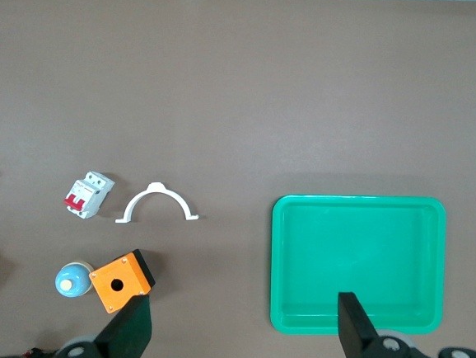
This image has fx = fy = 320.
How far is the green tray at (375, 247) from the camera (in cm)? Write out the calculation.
Physical size ~ 33.1 cm
Edges: (272, 264), (443, 264)
Size in the image = 443 - 272 = 171 px
Distance = focal length * physical size / size in the image = 320 * 33.1 / 171 = 61.9 cm
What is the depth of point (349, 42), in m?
0.616
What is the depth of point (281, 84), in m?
0.613
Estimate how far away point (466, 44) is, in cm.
62.5
